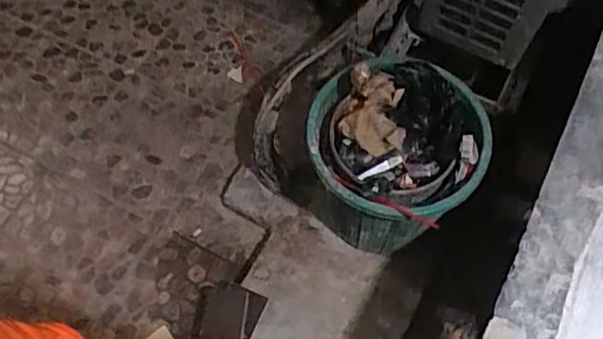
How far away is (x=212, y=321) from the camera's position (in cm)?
121.4

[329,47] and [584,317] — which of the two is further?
[329,47]

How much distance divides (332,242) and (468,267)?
39.6 cm

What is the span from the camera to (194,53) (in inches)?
59.97

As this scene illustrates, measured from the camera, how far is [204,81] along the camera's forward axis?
1432 millimetres

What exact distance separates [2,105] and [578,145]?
1.257m

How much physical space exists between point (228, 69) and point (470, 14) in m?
0.579

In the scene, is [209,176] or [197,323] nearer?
[197,323]

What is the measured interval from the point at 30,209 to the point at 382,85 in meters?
0.838

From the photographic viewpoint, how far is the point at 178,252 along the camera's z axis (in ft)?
4.273

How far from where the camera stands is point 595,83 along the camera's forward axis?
95.5 cm

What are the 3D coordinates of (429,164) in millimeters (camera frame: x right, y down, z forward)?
(217, -9, 1029)

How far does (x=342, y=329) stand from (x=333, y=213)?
22.0 centimetres

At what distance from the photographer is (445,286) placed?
59.86 inches

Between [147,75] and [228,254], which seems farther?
[147,75]

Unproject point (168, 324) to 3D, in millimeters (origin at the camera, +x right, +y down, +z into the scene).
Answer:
(-269, 313, 1231)

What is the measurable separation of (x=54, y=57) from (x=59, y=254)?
49.5 centimetres

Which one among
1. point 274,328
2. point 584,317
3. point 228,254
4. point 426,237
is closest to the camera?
point 584,317

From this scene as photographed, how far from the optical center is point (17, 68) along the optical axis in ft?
4.785

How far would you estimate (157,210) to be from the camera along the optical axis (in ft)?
4.368

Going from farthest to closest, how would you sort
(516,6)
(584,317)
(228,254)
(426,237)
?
(426,237), (228,254), (516,6), (584,317)

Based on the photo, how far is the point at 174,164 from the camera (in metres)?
1.364

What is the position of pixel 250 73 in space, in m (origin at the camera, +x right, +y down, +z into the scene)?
(-0.117, -0.220, 1.395)
